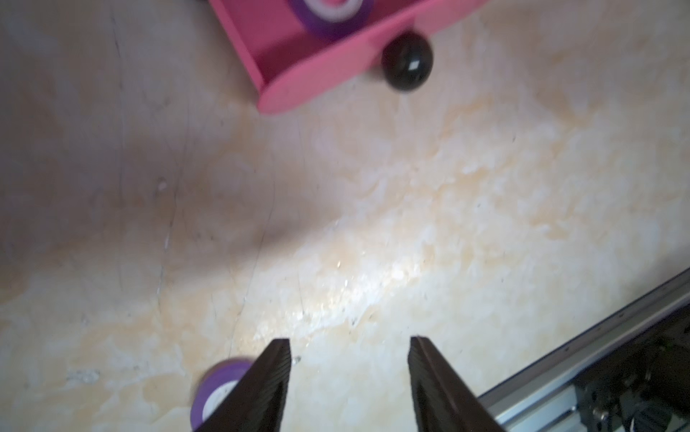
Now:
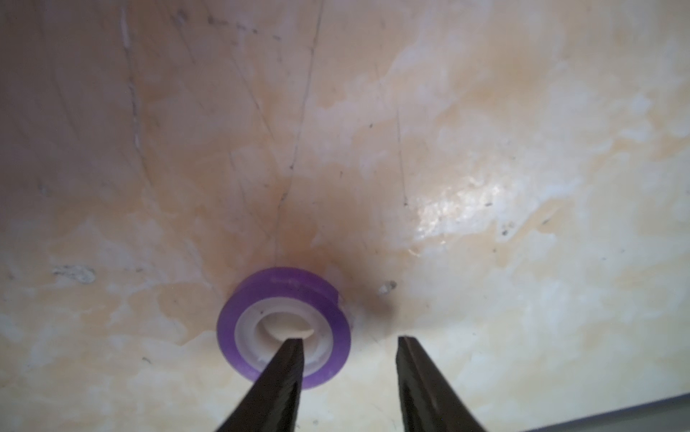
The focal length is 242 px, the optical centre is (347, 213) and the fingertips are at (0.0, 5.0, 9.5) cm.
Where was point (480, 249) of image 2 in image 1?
[342, 333]
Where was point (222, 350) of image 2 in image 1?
[187, 419]
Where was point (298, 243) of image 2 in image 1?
[244, 339]
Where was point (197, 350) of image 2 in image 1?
[164, 425]
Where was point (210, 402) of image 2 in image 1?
out of view
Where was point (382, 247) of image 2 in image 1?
[292, 337]
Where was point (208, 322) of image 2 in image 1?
[177, 400]
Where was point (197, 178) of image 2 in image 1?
[190, 308]
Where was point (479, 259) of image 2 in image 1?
[342, 338]
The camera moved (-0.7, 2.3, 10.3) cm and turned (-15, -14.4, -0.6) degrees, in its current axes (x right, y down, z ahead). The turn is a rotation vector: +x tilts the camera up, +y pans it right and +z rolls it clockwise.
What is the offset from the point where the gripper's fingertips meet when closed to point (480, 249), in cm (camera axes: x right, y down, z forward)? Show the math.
Match in image 1: (342, 333)
Lens distortion: small
With the camera's turn undone = (342, 333) rotated by (15, 14.4, 0.6) degrees = (401, 264)
Parallax in x = 401 - 480 = -79 px
Pixels from centre = 401 - 347 = 54 px
Depth = (focal length · move right - pixels from centre · move ahead) / parallax = (242 · (-0.7) - 54 · 10.3) / (-79) = (-169.4 - 556.2) / (-79) = -725.6 / (-79) = 9.2 cm
Right of the camera = (x - centre x) · depth / focal length = (480 - 347) · 9.2 / 242 = 5.1 cm
Down from the camera = (y - centre y) · depth / focal length = (249 - 213) · 9.2 / 242 = 1.4 cm
From the fingertips = (right, down, depth) - fingertips = (5.1, 1.4, 9.2) - (0.0, 5.0, 9.5) = (5.1, -3.6, -0.3) cm
Between the fingers? no
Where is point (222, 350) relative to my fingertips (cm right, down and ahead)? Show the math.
Match in image 1: (187, 419)
Lens distortion: small
With the camera's turn undone = (187, 419) rotated by (15, 14.4, 0.6) degrees = (278, 312)
Parallax in x = 278 - 222 = 56 px
Pixels from centre = 278 - 347 = -69 px
Depth = (focal length · move right - pixels from centre · move ahead) / parallax = (242 · (-0.7) - (-69) · 10.3) / 56 = (-169.4 - (-710.7)) / 56 = 541.3 / 56 = 9.7 cm
Right of the camera ≈ -5.0 cm
Down from the camera ≈ 5.2 cm
From the fingertips = (right, down, depth) - fingertips = (-5.0, 5.2, 9.7) - (0.0, 5.0, 9.5) = (-5.0, 0.2, 0.2) cm
Between the fingers? no
